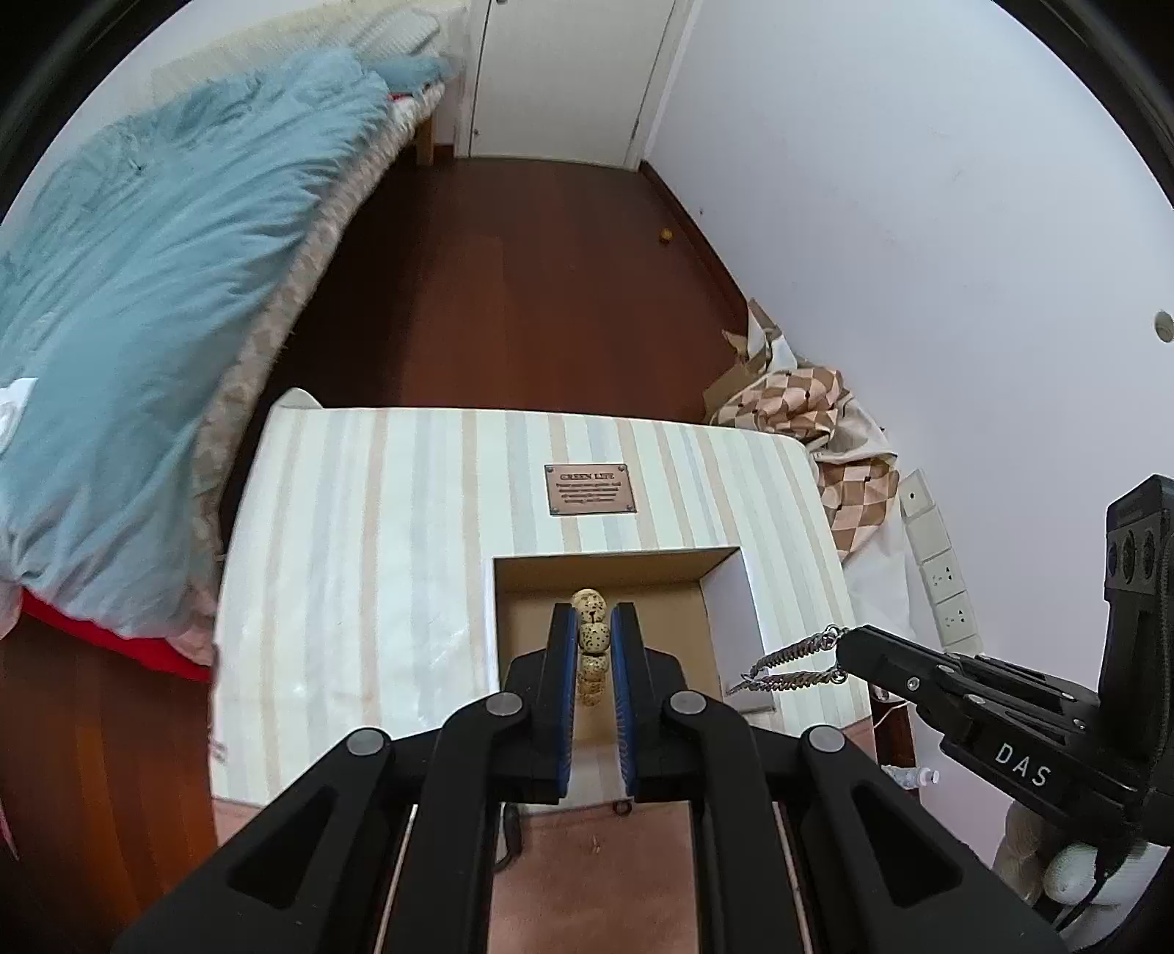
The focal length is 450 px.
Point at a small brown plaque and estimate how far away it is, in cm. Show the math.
Pixel: (591, 489)
Edge pixels: (547, 490), (632, 487)
Size in the image = √((632 - 547)² + (490 - 487)²) = 85 px
Real size ≈ 7.5 cm
Depth = focal length · real size / size in the image = 450 · 7.5 / 85 = 39.7 cm
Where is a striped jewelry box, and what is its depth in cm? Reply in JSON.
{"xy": [367, 558], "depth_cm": 31.7}
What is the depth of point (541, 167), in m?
1.719
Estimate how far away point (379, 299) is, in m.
1.079
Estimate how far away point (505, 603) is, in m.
0.324
